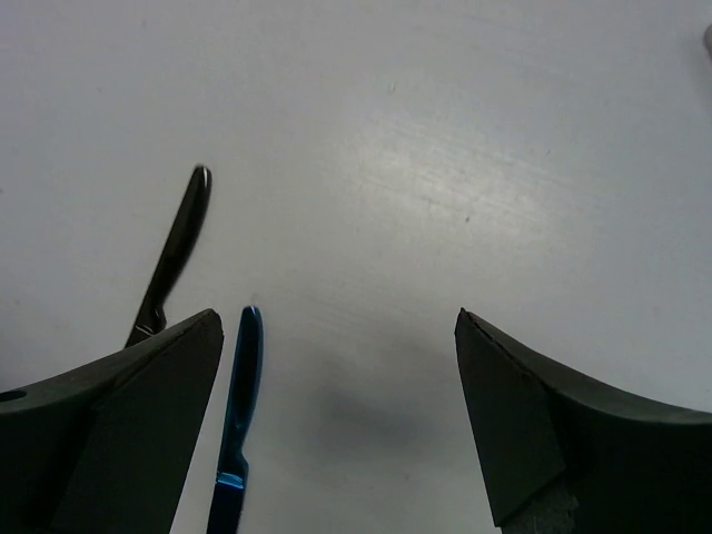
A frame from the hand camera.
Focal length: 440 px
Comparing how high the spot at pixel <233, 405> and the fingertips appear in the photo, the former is lower.
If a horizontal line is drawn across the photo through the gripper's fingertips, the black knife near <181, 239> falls above it.
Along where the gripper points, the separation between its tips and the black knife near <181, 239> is 111 millimeters.
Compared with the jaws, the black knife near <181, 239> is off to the left.
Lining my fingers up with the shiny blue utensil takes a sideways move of 76 millimeters left.
